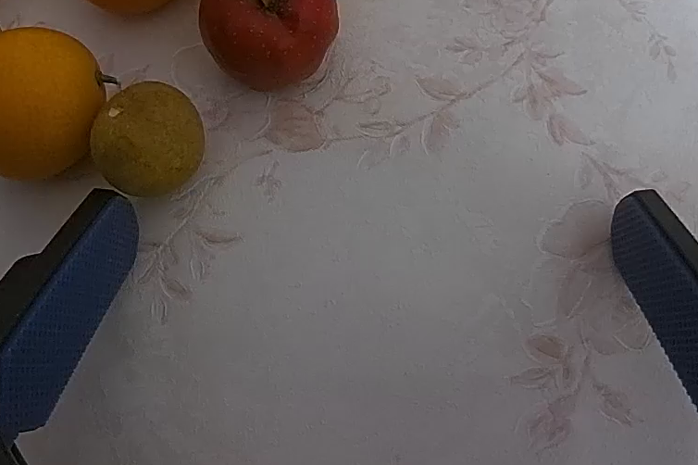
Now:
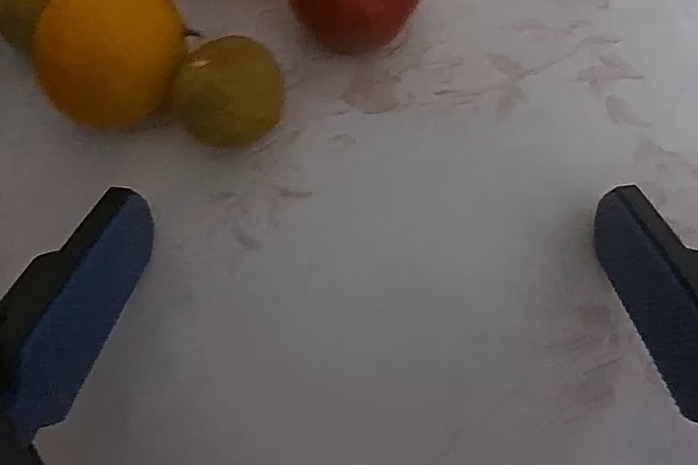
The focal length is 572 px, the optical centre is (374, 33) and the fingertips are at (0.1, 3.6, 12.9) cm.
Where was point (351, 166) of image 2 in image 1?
[277, 208]
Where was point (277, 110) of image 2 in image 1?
[195, 156]
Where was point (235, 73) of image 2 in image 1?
[147, 122]
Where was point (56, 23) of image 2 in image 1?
out of view
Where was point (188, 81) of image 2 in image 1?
[102, 132]
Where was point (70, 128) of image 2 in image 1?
out of view
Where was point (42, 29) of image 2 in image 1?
out of view
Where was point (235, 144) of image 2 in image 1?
[154, 194]
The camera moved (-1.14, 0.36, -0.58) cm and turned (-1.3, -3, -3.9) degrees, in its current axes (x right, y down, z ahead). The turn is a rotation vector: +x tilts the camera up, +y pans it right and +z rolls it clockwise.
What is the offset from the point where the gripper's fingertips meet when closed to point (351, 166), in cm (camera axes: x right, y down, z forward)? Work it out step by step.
Match in image 1: (277, 208)
Lens distortion: small
With the camera's turn undone = (277, 208) rotated by (1.3, 3, 3.9) degrees = (297, 187)
Parallax in x = 297 - 351 = -54 px
Pixels from centre = 297 - 374 = -77 px
Depth = (focal length · move right - pixels from centre · move ahead) / parallax = (572 · (-1.14) - (-77) · (-0.58)) / (-54) = (-652.08 - 44.66) / (-54) = -696.74 / (-54) = 12.9 cm
Right of the camera = (x - centre x) · depth / focal length = (351 - 374) · 12.9 / 572 = -0.5 cm
Down from the camera = (y - centre y) · depth / focal length = (166 - 33) · 12.9 / 572 = 3.0 cm
Offset = (right, down, depth) - fingertips = (-0.5, 3.0, 12.9) - (0.1, 3.6, 12.9) = (-0.6, -0.6, 0.0) cm
Between the fingers? yes
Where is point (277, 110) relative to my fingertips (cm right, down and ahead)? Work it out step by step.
Match in image 1: (195, 156)
Lens distortion: too large to triangulate
Depth ≈ 11.6 cm
Right of the camera = (x - centre x) · depth / focal length = (277 - 374) · 11.6 / 572 = -2.0 cm
Down from the camera = (y - centre y) · depth / focal length = (110 - 33) · 11.6 / 572 = 1.6 cm
Offset = (right, down, depth) - fingertips = (-2.0, 1.6, 11.6) - (0.1, 3.6, 12.9) = (-2.1, -2.0, -1.3) cm
Between the fingers? no
